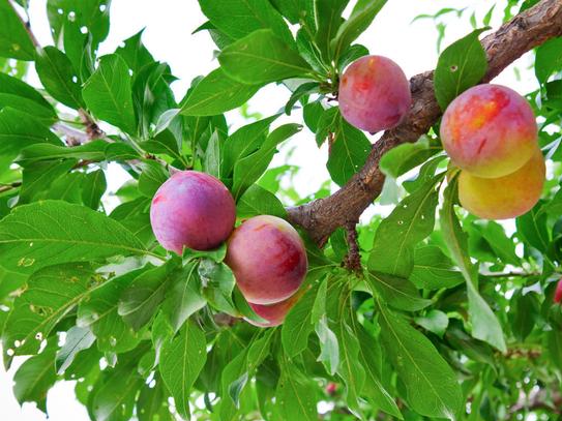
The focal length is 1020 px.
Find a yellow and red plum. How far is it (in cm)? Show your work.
Location: (490, 130)
Opposite edges: (442, 120), (537, 142)
Apparent size = √((537 − 442)² + (142 − 120)²) = 98 px
True size ≈ 4.6 cm
Depth = focal length × true size / apparent size = 1020 × 4.6 / 98 = 47.9 cm
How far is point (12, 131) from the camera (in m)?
0.63
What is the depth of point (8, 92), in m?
0.67
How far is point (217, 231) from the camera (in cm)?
53.2
